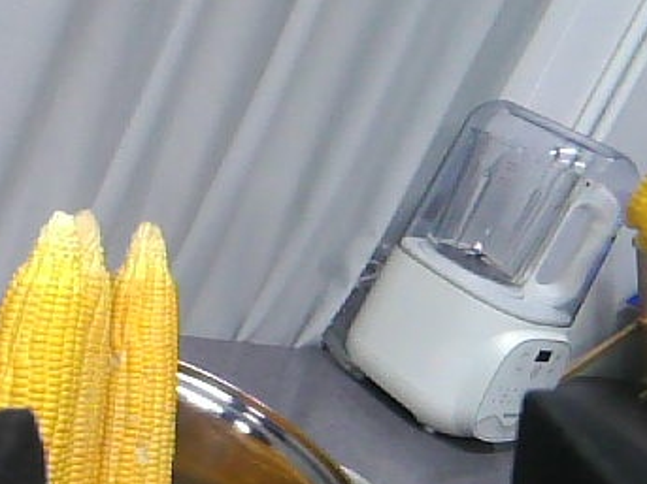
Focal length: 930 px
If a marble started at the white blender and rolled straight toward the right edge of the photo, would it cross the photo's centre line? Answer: No
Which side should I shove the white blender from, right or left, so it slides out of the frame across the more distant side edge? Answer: Right
